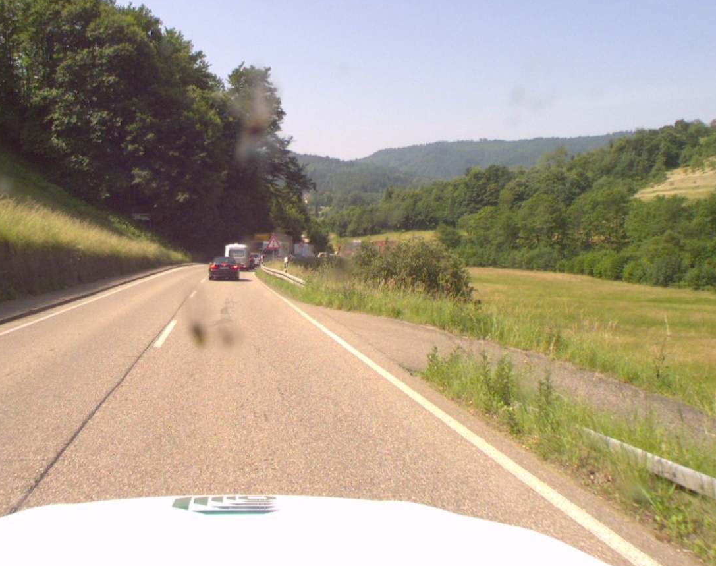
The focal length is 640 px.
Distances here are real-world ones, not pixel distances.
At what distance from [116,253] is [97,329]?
27183mm

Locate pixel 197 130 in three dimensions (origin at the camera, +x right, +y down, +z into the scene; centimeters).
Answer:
(-1758, -1642, 6702)

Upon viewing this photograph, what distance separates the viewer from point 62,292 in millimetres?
21137

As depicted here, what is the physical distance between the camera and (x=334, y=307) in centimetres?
1846

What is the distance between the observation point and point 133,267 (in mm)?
42455

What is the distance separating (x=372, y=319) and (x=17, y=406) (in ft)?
33.2

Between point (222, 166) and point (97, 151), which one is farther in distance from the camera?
point (222, 166)

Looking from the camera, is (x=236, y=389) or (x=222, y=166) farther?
(x=222, y=166)

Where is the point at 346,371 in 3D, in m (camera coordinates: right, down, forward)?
(-0.22, 1.12, 8.38)

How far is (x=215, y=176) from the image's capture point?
68.1 meters

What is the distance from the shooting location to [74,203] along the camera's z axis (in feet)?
198

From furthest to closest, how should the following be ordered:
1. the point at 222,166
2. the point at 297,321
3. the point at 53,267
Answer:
the point at 222,166, the point at 53,267, the point at 297,321

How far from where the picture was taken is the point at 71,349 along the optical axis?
371 inches

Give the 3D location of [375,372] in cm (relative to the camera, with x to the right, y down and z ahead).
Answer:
(14, 111, 839)

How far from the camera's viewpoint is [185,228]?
7047cm

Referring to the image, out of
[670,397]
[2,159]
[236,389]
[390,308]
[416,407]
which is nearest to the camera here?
[416,407]

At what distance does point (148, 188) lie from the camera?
6559 cm

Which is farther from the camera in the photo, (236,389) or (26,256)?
(26,256)

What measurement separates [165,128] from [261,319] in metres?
57.3

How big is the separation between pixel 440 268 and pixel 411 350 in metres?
17.0

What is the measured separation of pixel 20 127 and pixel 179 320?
7022 cm

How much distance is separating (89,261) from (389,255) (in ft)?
47.2

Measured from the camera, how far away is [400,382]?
7.78 m
